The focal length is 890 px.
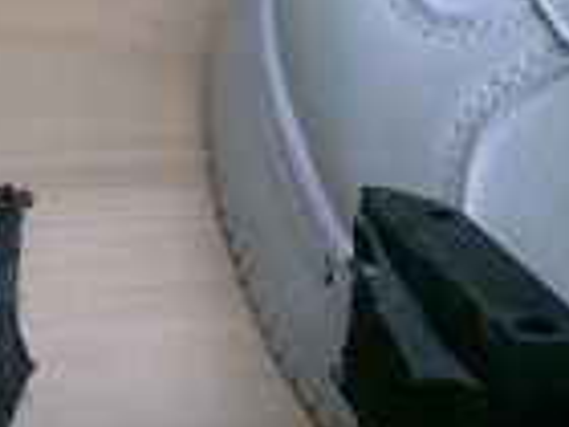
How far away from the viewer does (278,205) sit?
160 mm

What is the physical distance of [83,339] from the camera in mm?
152

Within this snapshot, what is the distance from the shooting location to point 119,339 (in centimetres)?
15.4

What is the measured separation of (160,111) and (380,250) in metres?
0.106

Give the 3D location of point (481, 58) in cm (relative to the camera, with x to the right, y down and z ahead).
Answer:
(2.9, -2.3, 14.1)

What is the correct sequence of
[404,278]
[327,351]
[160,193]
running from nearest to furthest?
1. [404,278]
2. [327,351]
3. [160,193]

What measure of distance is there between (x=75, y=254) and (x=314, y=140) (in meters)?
0.049

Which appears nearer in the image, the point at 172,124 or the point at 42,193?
the point at 42,193

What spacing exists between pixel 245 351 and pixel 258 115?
4.4cm

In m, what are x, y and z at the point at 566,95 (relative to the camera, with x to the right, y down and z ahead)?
(0.038, -0.016, 0.132)

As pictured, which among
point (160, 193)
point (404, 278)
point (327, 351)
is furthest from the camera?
point (160, 193)

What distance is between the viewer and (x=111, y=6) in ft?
0.701

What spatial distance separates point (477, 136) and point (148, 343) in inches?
2.56

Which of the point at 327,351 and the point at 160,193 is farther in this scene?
the point at 160,193

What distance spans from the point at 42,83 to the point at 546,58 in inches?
4.12

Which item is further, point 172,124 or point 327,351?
point 172,124

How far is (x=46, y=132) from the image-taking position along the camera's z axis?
0.180 metres

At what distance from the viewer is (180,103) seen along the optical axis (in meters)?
0.199

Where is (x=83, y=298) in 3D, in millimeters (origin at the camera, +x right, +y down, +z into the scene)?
(-37, 16, 157)

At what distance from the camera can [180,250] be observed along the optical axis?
17.1 cm

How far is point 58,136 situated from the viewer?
0.180m

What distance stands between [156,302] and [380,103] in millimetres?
53

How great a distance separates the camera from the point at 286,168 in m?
0.160
